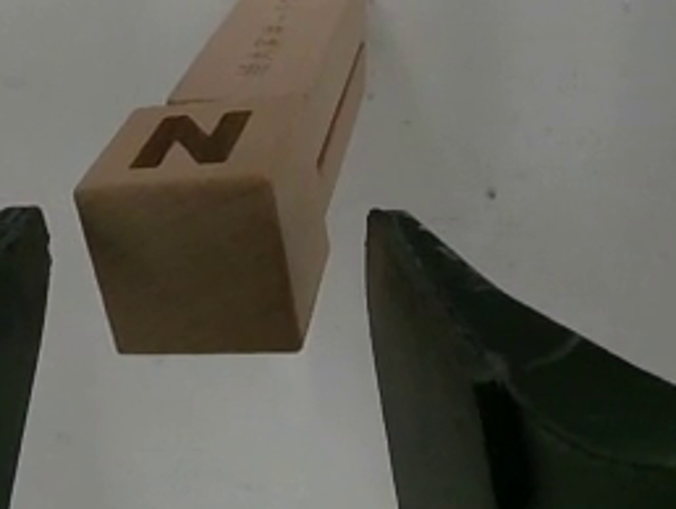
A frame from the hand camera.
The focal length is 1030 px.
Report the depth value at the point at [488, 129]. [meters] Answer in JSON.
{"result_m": 0.244}
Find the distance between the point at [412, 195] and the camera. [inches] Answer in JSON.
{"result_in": 10.1}
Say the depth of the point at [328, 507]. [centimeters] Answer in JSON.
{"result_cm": 31.4}
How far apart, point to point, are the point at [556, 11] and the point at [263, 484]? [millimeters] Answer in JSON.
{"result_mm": 164}
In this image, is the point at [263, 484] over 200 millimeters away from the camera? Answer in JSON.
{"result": true}
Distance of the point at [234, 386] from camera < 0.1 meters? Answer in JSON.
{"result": false}
